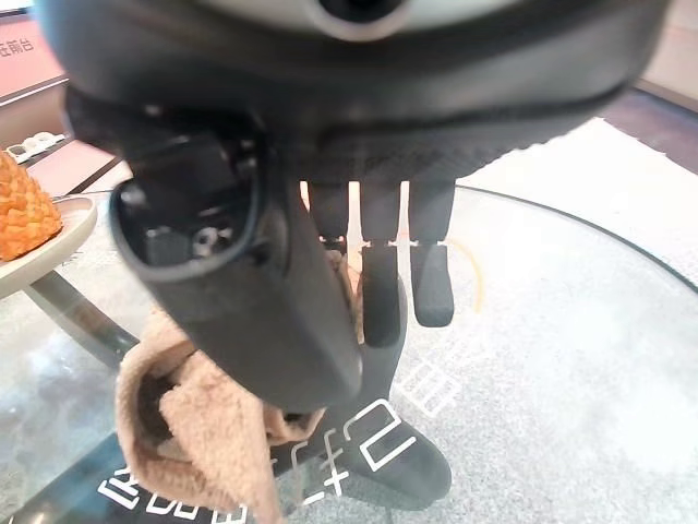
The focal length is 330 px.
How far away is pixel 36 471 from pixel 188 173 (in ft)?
2.59

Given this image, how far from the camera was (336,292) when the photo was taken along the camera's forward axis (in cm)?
8.2

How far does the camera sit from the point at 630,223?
2.307 ft

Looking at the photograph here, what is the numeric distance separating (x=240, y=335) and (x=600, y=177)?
1074 mm

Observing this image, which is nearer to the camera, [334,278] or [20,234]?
[334,278]

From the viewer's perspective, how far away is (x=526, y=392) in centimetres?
49.6

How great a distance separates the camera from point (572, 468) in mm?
414

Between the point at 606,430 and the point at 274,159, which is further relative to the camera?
the point at 606,430

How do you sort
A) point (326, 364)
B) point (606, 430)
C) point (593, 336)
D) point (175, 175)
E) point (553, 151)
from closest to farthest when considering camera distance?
1. point (175, 175)
2. point (326, 364)
3. point (606, 430)
4. point (593, 336)
5. point (553, 151)

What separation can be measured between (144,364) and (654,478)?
54.0 cm

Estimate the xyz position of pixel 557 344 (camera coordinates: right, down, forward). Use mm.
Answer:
(338, 117, 535)

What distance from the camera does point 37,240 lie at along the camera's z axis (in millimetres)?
369

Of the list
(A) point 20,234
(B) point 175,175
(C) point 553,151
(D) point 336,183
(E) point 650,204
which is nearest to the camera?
(B) point 175,175

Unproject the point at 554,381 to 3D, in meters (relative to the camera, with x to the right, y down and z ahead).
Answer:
(0.308, 0.164, 0.494)

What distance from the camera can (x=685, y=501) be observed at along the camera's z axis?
0.35m

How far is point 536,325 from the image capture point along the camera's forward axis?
572 mm

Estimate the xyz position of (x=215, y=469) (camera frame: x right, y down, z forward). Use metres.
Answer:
(-0.045, 0.066, 0.111)

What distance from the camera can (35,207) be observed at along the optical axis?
365mm

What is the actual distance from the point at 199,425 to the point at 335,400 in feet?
0.18

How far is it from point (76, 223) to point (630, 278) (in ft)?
2.83

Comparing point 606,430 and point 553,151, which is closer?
point 606,430

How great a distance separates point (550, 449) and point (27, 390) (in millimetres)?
1003

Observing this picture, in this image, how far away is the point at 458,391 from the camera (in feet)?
1.73
